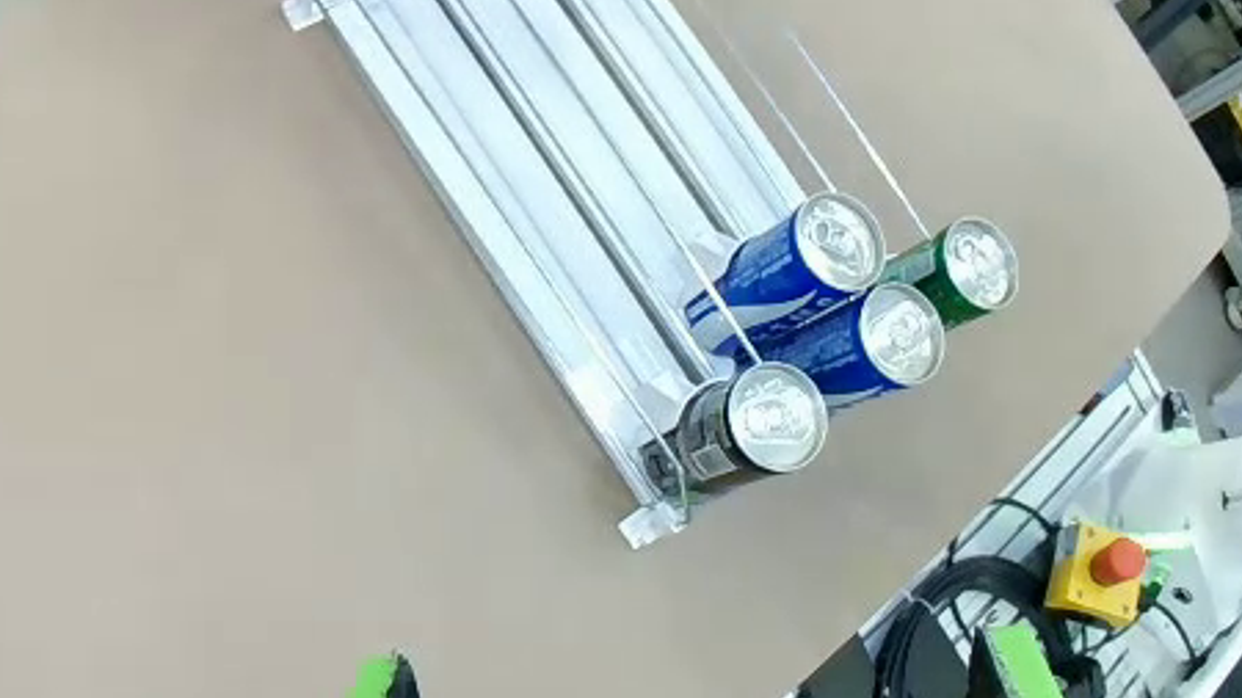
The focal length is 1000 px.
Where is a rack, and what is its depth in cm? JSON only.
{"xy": [600, 158], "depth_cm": 59.5}
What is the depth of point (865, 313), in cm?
47.0
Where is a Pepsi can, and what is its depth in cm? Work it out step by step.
Location: (807, 266)
Opposite edges: (757, 236), (810, 317)
Span in pixels = √((810 - 757)² + (317 - 236)²) = 97 px
Real span ≈ 5.0 cm
Depth = focal length × real span / span in pixels = 1000 × 5.0 / 97 = 51.5 cm
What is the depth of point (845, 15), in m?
0.705
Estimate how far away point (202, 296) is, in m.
0.499
